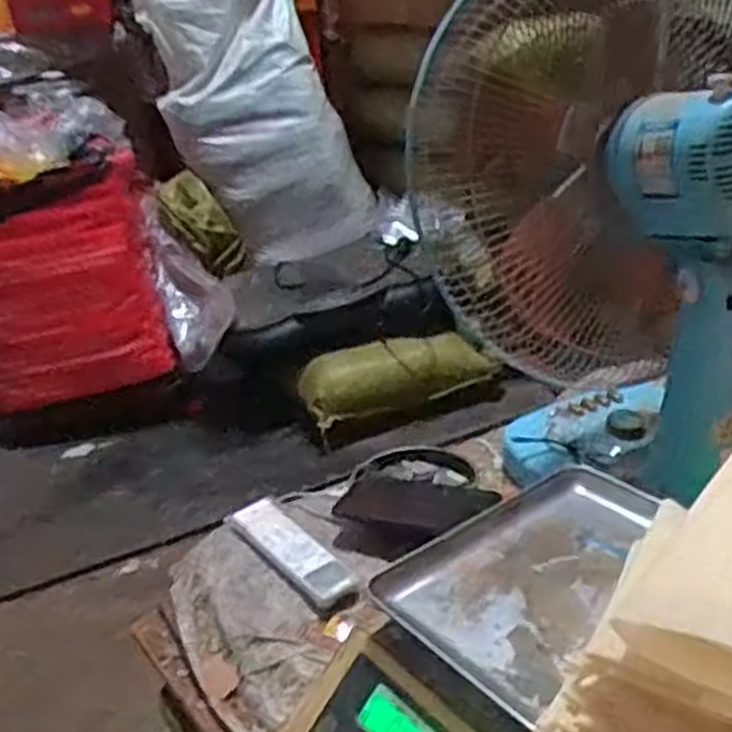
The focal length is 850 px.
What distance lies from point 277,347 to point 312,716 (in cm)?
133.0

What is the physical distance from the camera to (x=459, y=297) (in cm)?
79.4

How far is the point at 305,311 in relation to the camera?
1.856 m

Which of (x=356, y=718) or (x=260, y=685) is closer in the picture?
(x=356, y=718)

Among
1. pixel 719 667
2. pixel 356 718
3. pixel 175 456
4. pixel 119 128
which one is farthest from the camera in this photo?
pixel 119 128

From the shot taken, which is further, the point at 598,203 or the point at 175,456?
the point at 175,456

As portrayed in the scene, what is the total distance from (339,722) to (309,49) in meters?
1.845

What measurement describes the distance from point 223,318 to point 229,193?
12.82 inches

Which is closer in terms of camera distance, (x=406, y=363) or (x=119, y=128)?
(x=406, y=363)

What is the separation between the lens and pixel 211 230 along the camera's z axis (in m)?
2.101

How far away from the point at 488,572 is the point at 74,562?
1276 mm

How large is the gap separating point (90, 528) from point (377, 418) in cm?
62.5

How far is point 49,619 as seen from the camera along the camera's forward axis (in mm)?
1453

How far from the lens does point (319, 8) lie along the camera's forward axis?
217.6 centimetres

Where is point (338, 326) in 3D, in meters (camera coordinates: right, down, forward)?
(-0.059, -0.084, 1.844)

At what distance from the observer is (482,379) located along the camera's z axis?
1.915 metres

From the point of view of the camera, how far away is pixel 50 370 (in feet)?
5.898

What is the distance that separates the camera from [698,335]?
718 millimetres

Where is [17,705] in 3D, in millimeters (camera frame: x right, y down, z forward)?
(-546, 533, 1350)

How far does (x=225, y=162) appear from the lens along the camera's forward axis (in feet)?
6.657

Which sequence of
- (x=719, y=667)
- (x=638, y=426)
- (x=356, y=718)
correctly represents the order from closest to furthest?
(x=719, y=667)
(x=356, y=718)
(x=638, y=426)

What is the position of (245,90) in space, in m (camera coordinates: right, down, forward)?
(-0.283, -0.647, 2.026)

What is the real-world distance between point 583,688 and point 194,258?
178.8cm
